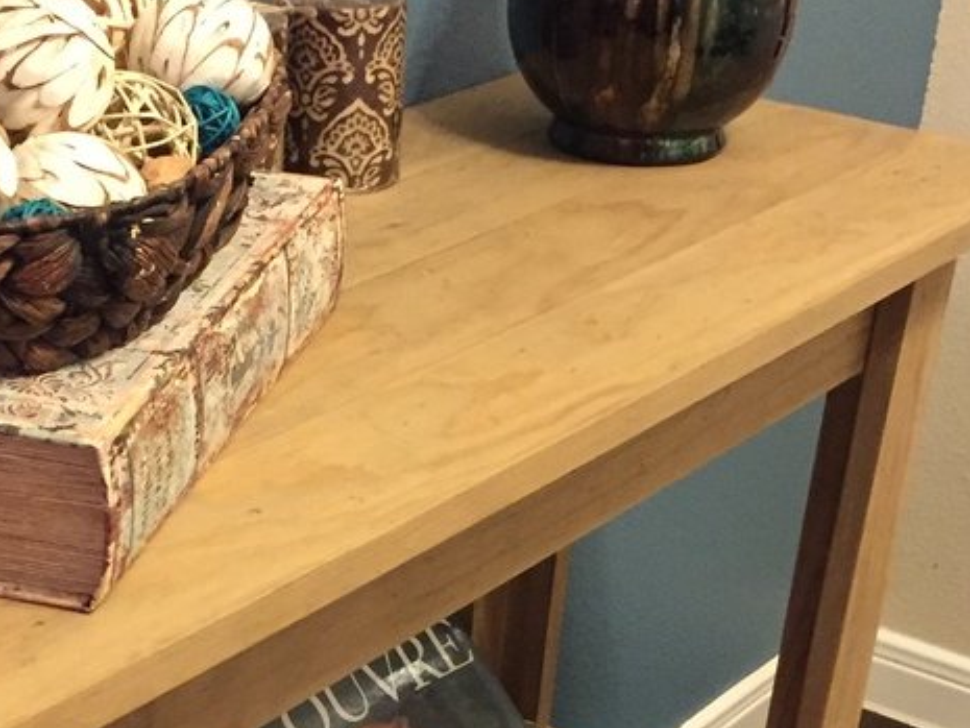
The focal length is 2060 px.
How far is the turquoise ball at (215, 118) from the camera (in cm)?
89.9
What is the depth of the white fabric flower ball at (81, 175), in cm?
78.1
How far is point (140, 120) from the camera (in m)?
0.840
